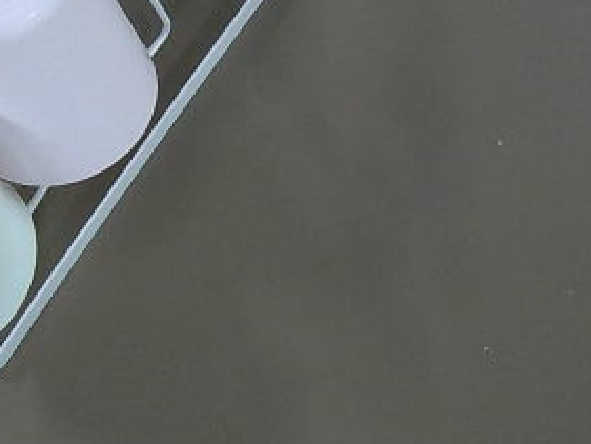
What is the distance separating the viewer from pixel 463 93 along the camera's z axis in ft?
1.485

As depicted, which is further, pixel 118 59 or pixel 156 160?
pixel 156 160

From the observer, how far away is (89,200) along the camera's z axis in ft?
1.483

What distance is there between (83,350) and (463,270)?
17.2 cm

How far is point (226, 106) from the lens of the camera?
1.501 ft

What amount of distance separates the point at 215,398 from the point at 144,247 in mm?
75

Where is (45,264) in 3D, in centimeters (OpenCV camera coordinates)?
(-11.1, 1.9, 44.7)

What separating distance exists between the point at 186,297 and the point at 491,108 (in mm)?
164

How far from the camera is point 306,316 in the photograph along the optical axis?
43.6 centimetres

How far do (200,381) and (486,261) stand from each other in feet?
0.451

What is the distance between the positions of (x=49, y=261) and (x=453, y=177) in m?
0.185

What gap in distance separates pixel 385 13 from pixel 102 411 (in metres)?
0.222

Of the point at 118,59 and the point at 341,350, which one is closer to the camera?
the point at 118,59

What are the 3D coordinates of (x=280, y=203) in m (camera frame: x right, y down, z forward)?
(-0.006, -0.009, 0.447)

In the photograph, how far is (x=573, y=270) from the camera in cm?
43.4

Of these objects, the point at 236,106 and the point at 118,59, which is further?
the point at 236,106

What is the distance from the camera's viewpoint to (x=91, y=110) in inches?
13.46

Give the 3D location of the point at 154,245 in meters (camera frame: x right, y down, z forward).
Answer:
(-0.063, 0.010, 0.446)

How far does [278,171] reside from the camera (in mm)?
450

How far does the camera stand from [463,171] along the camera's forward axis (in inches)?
17.54

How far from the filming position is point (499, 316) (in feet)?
1.416
